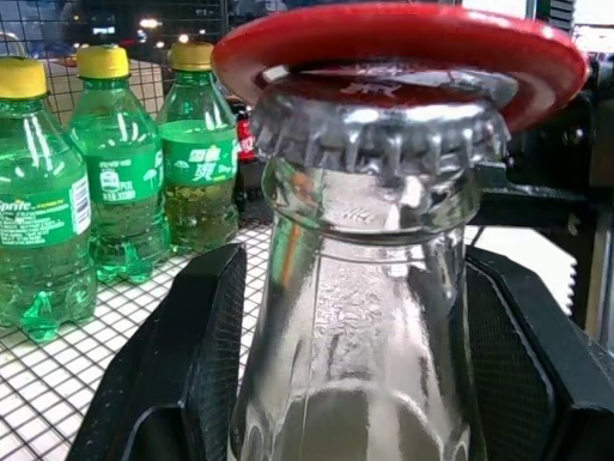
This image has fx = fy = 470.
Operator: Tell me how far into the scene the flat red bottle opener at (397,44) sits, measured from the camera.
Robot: Around 5.5 cm.
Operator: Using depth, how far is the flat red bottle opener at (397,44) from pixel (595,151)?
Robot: roughly 8.2 cm
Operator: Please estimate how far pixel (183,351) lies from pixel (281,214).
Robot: Best guess: 2.6 cm.
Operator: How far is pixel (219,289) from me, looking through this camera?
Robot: Close to 8.0 cm.
